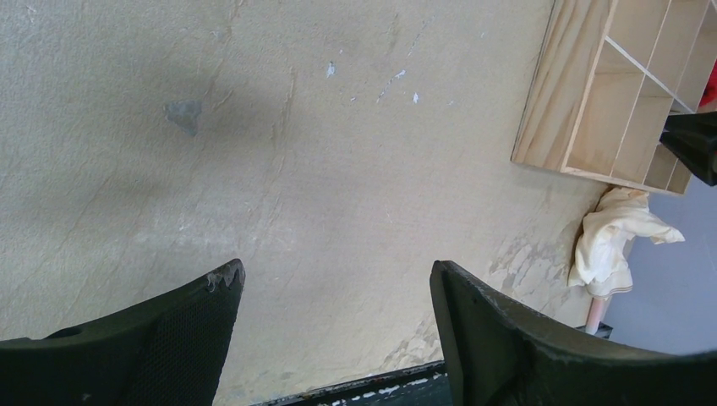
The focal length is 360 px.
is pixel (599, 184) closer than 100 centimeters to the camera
Yes

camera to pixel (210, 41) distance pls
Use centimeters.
Roughly 17.1 centimeters

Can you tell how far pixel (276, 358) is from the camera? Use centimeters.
Roughly 24.8 centimeters

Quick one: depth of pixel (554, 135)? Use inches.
Roughly 12.4 inches

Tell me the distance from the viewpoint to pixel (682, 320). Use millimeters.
Roughly 621 millimeters

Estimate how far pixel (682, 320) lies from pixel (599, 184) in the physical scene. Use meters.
Roughly 0.346 meters

